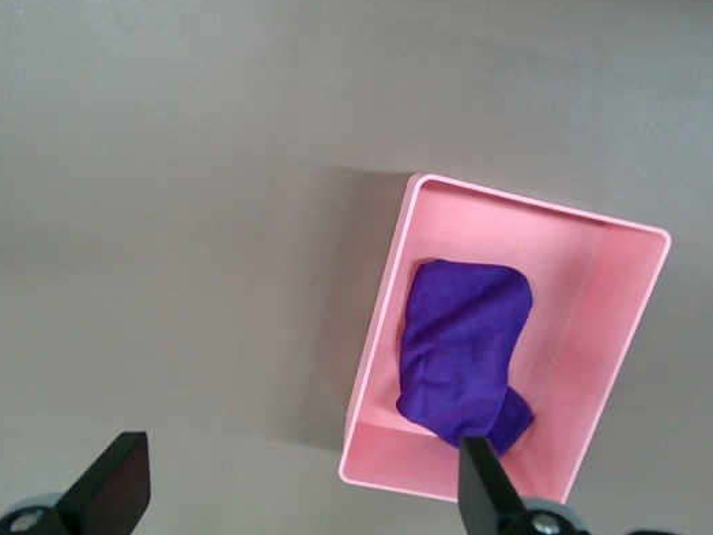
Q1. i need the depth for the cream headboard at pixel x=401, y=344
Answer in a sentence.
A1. I can't spot any cream headboard.

Q2. How far back from the lens is the pink bin at pixel x=614, y=335? Tell me briefly.
A2. 20.7 in.

Q3. Camera-to-point x=180, y=315 range? Tell me briefly.
A3. Estimated at 23.1 in.

